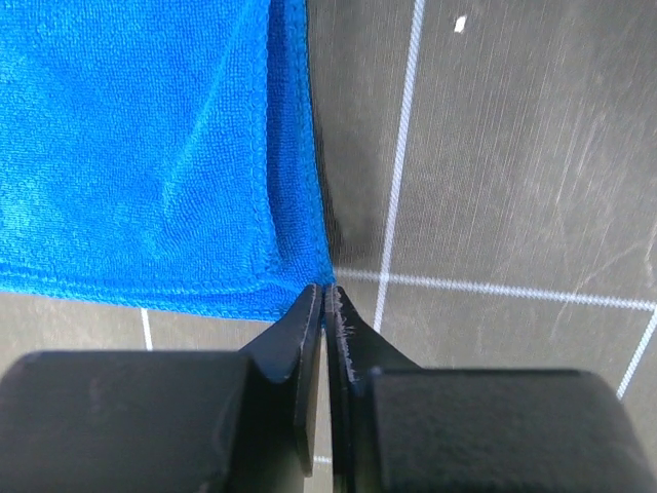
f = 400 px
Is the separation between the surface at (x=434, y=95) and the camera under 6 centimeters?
no
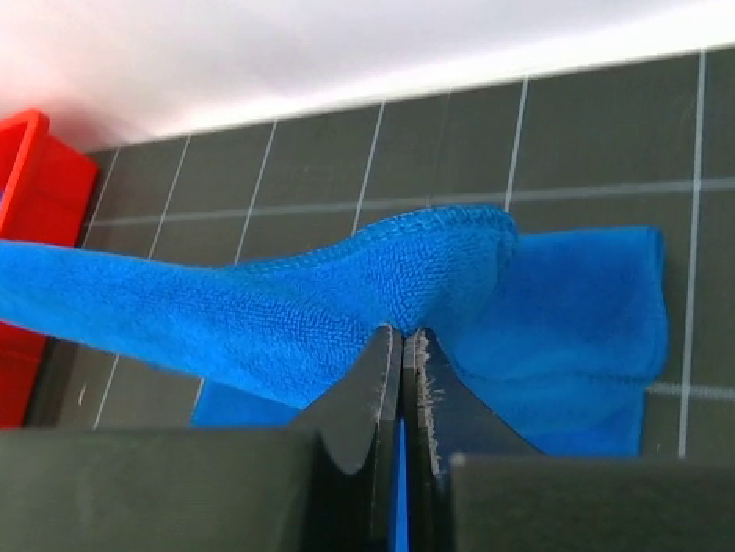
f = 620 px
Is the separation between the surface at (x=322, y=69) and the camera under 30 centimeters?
no
